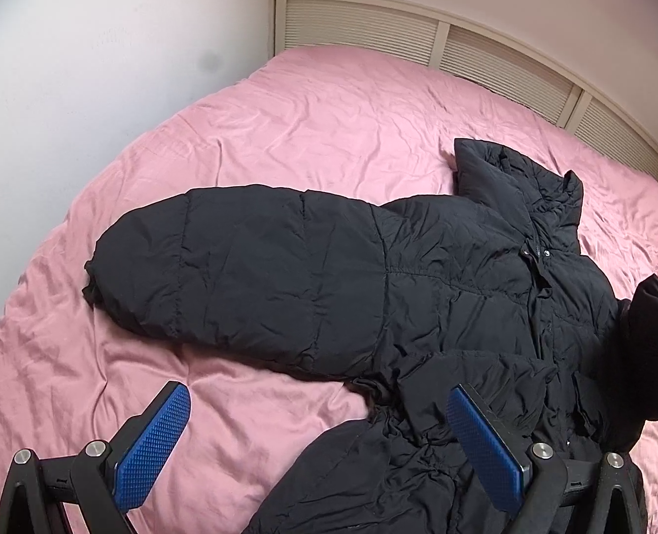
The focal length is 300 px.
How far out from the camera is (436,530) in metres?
0.177

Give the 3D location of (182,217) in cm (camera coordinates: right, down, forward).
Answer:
(-16.2, -5.7, 30.9)

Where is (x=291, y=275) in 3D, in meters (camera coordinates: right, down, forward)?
(-0.037, 0.008, 0.300)

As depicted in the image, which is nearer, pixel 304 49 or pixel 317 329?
pixel 317 329

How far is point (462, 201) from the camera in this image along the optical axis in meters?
0.414

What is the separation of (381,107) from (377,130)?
0.141 m

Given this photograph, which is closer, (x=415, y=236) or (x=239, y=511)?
(x=239, y=511)

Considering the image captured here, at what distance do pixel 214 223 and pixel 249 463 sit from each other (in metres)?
0.243

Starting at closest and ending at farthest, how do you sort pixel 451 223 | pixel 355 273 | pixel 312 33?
1. pixel 355 273
2. pixel 451 223
3. pixel 312 33

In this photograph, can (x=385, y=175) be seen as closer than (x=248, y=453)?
No

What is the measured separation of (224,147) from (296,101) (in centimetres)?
25.9

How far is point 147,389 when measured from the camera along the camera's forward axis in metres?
0.250

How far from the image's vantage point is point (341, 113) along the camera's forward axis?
62.1 centimetres

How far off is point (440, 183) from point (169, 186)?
45.6 cm

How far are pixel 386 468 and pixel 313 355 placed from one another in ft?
0.410

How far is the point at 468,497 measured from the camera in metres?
0.193

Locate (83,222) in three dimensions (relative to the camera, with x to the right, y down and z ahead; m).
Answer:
(-0.359, -0.075, 0.337)

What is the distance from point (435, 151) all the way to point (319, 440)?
1.926 feet

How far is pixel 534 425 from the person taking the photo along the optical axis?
238 mm

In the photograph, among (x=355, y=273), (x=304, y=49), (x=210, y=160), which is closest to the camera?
(x=355, y=273)

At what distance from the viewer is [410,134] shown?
0.614 metres

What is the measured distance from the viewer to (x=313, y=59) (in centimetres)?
88.1

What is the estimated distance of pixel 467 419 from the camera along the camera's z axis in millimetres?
86
